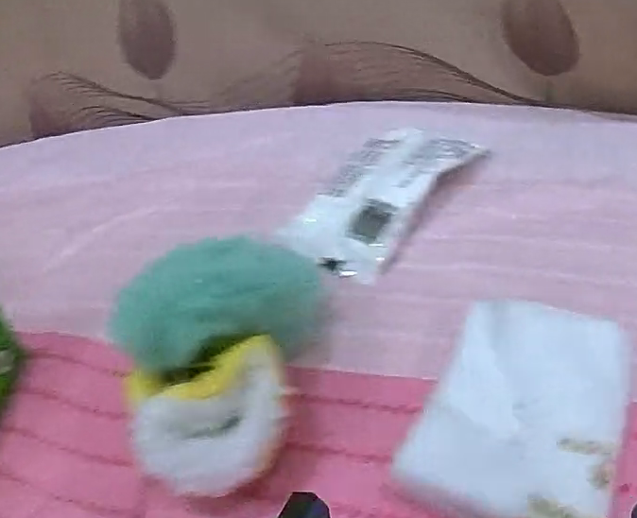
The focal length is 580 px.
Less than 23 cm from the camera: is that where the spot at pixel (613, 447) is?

Yep

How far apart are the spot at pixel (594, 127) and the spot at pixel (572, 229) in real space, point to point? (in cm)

Approximately 10.6 cm

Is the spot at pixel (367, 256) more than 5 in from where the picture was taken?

Yep

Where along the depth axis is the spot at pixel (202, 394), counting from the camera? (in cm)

Approximately 18.7 cm

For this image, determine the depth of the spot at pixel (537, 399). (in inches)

Approximately 6.9 in

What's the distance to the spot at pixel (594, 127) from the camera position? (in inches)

Approximately 12.9 in

